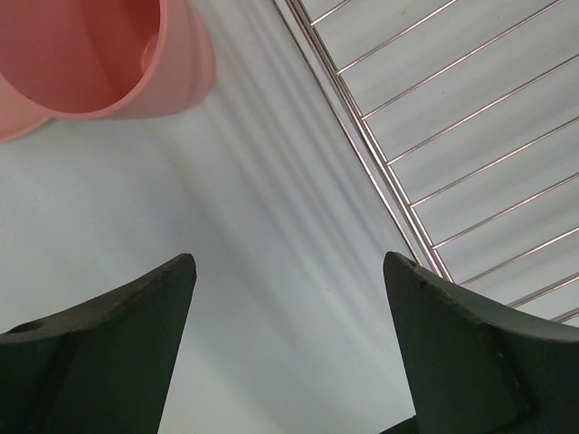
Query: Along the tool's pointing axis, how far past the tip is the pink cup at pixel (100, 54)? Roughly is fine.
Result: 4 inches
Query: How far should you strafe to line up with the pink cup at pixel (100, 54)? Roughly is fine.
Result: Left by 4 inches
